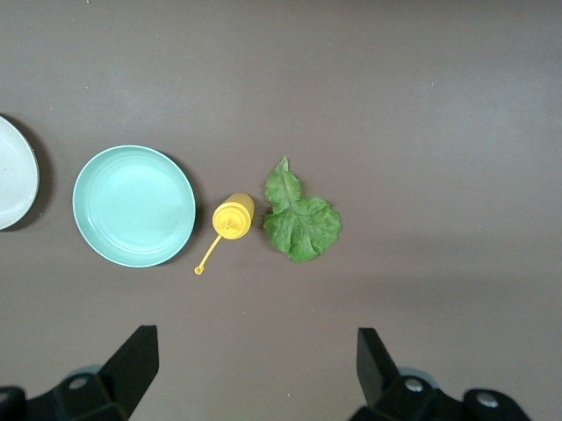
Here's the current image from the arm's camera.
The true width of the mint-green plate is eight inches.
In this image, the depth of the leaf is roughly twenty-two inches.
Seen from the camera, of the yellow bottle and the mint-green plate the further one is the mint-green plate.
